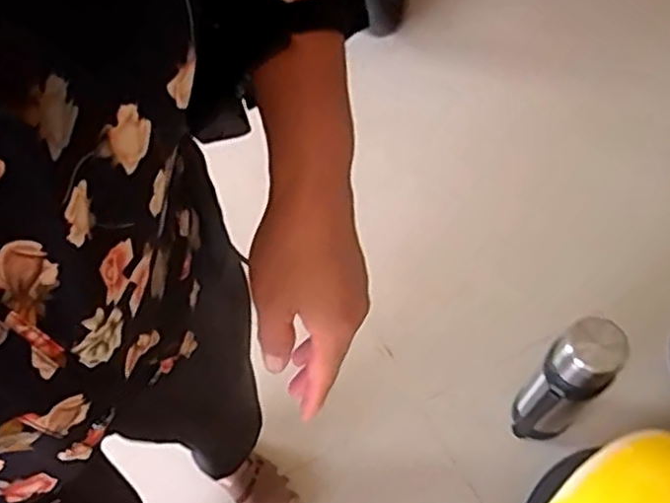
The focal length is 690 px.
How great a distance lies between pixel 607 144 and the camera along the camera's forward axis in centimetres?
169.7

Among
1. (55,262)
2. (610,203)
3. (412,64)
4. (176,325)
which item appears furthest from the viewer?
(412,64)

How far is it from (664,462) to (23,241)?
91.9 cm

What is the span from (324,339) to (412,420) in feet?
3.194

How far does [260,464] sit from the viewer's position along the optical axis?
1.232 meters

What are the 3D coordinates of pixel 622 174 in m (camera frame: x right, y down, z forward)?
(0.658, -0.169, 1.661)

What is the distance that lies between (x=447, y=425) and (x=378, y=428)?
0.439 feet

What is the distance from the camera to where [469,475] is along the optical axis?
1.254 meters

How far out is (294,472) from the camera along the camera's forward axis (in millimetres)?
1239

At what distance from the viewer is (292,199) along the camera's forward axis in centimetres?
36.9

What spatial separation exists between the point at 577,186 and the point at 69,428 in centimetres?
153.4

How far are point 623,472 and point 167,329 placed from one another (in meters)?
0.753

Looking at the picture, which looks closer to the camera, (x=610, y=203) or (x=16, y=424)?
(x=16, y=424)

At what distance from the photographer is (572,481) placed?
3.250 feet

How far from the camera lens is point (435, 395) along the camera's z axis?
1343 millimetres

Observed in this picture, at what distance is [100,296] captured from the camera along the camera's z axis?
246 millimetres

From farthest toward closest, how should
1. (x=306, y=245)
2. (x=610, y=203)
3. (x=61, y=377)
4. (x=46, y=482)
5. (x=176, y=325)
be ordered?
1. (x=610, y=203)
2. (x=176, y=325)
3. (x=306, y=245)
4. (x=46, y=482)
5. (x=61, y=377)

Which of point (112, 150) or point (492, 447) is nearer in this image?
point (112, 150)

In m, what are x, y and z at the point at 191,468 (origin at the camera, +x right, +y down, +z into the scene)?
(-0.252, 0.382, 1.164)

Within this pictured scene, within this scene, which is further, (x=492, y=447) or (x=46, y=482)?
(x=492, y=447)

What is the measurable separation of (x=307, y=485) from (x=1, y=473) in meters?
1.007

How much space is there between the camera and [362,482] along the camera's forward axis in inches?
48.89

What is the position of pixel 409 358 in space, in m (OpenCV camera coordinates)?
(0.148, 0.218, 1.377)
